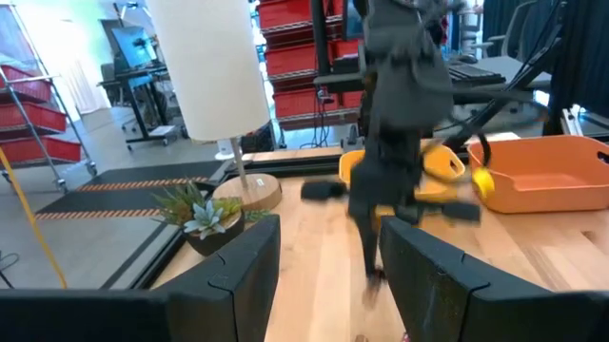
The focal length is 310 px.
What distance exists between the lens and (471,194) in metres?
0.56

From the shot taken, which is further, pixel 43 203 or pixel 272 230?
pixel 43 203

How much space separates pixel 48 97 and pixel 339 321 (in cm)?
388.1

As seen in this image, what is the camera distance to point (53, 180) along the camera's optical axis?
331.3 cm

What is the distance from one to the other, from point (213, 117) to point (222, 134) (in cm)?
3.2

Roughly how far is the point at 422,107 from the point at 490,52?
164.99 inches

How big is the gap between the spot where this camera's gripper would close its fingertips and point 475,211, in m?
0.23

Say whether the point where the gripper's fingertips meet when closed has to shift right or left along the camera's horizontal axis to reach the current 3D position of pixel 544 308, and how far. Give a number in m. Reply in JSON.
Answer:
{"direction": "right", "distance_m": 0.024}

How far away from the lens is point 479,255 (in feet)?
1.42

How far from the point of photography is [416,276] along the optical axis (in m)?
0.08

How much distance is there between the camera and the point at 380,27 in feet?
1.09

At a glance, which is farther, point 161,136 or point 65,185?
point 161,136

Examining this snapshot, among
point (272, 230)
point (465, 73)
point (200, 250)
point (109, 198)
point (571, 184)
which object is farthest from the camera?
point (109, 198)

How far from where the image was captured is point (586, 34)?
546mm

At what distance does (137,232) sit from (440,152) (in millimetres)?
2246

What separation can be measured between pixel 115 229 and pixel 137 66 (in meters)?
2.42

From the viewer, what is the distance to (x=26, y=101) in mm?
2853

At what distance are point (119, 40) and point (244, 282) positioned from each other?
4.43m

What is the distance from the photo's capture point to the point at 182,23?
17.82 inches

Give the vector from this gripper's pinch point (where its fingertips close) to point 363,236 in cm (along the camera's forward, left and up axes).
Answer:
(23.0, -5.3, -4.9)

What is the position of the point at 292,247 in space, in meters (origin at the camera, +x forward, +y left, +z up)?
(0.508, 0.024, -0.121)

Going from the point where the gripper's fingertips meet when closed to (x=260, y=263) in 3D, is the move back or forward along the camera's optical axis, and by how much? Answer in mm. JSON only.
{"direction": "back", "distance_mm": 36}

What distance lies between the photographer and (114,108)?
4888 millimetres

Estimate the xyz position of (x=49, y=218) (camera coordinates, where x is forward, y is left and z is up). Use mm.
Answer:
(2617, 2214, -377)

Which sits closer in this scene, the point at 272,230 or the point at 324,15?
the point at 272,230

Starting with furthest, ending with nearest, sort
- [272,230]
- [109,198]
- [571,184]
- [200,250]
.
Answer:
[109,198]
[571,184]
[200,250]
[272,230]

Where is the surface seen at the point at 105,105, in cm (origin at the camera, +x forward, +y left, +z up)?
(459.4, 303.5, 102.7)
